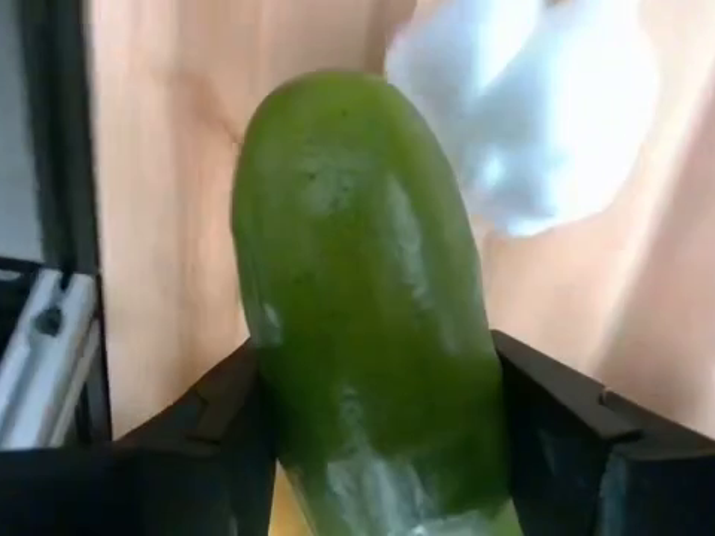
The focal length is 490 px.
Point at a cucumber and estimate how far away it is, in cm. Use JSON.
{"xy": [358, 258], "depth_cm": 6.9}
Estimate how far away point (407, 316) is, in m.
0.071
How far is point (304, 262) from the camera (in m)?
0.071
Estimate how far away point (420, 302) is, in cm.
7.1
